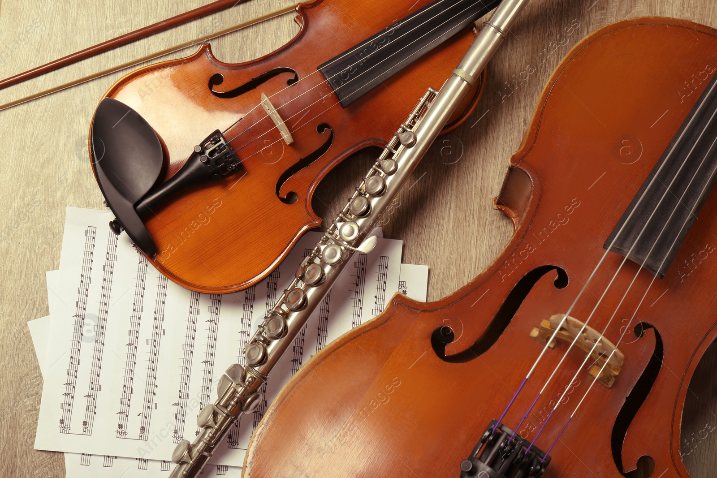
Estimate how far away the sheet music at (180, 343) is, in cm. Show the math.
Endpoints: (46, 294), (426, 294)
True span: about 33.4 cm
Apparent span = 426 - 46 = 380 px
Focal length: about 1470 px
Distance = focal length * true span / apparent span = 1470 * 33.4 / 380 = 129.2 cm
